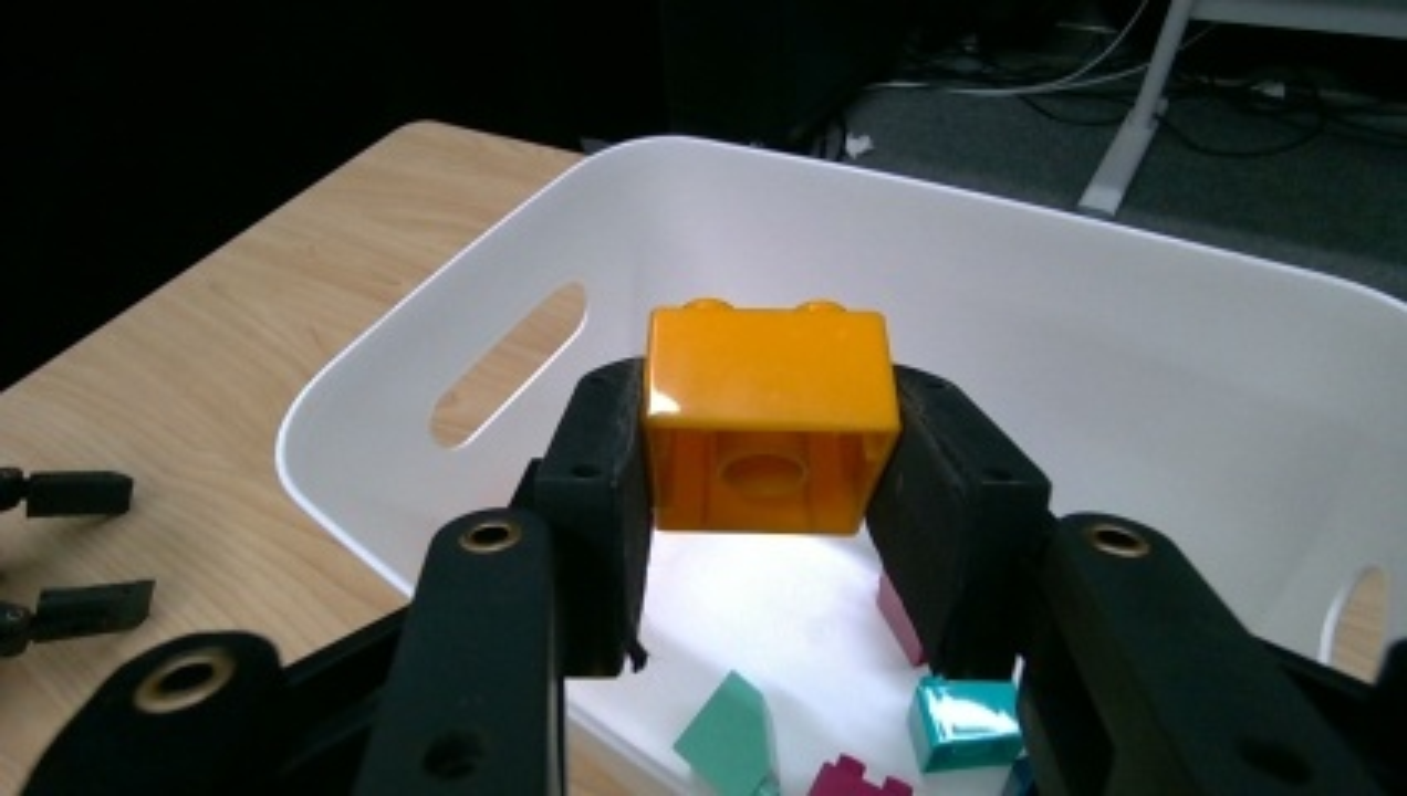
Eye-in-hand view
Question: Quick check: width of the orange brick at (771, 439)?
Answer: Approximately 3.2 cm.

Question: Which one's further back, the teal brick at (960, 724) or the orange brick at (771, 439)?
Answer: The teal brick.

Question: For the log: distance between the orange brick at (771, 439) and the teal brick at (960, 724)?
Answer: Approximately 18.7 cm.

